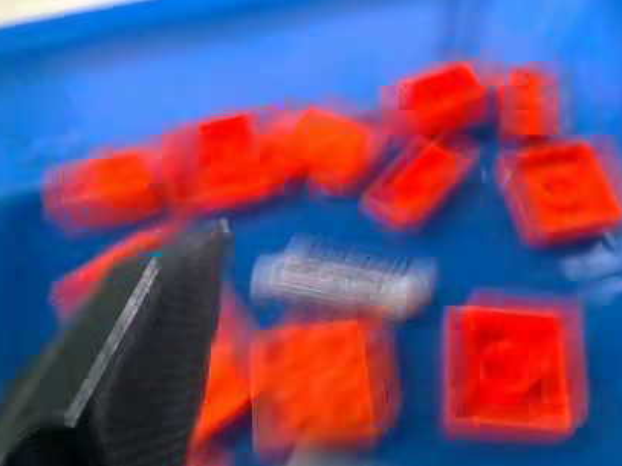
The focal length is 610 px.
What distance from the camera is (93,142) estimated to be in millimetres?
215

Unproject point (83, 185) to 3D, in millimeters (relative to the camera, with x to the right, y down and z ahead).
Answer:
(-74, -16, 200)

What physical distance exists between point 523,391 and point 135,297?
123 millimetres

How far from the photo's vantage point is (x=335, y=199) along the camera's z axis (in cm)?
20.5

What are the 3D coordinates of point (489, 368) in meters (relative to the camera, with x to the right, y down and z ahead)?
(0.050, 0.038, 0.167)

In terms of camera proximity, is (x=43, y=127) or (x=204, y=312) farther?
(x=43, y=127)

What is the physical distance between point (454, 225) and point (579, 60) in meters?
0.078

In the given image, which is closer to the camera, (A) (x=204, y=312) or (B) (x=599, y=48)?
(A) (x=204, y=312)

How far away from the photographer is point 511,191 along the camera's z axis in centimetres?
20.1

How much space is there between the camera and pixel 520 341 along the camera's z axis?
169 millimetres

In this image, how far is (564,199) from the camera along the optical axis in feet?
0.623

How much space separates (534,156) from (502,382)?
0.079 meters

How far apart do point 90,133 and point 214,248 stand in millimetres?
142

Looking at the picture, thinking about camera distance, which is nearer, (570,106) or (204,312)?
(204,312)

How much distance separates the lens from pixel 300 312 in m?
0.187

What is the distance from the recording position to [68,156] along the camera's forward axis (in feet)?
0.700

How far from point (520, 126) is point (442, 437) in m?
0.110

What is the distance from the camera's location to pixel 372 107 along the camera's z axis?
0.220 metres

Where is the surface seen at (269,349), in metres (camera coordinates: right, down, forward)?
(-0.011, 0.033, 0.174)

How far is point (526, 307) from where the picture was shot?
0.571 feet
